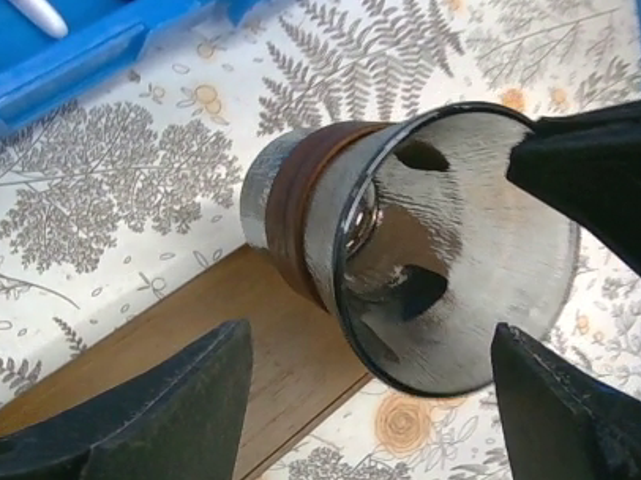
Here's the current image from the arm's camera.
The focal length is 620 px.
Depth reading at the surface at (196, 232)? Roughly is fine.
Answer: Approximately 34 centimeters.
How far from the camera would you say the surface at (10, 472) is? Roughly is fine.
Answer: Approximately 6 centimeters.
As seen in the photo, which lies farther from the camera: the surface at (220, 78) or the surface at (496, 128)?
Answer: The surface at (220, 78).
The surface at (570, 234) — depth? Roughly is fine.
Answer: Approximately 18 centimeters.
Could you work out the distance between the surface at (570, 234) and the surface at (220, 78)? Roughly is fine.
Answer: Approximately 23 centimeters.
I want to know how far the surface at (196, 232) is from the surface at (496, 128). Roughly is fine.
Answer: Approximately 20 centimeters.
Is the distance from the camera to the surface at (446, 299) smaller than the distance from the camera to the surface at (117, 180)? (Y/N)
Answer: Y.
Could you tell me how far apart the surface at (10, 472) and the surface at (117, 180) really are? Roughly is fine.
Answer: Approximately 28 centimeters.
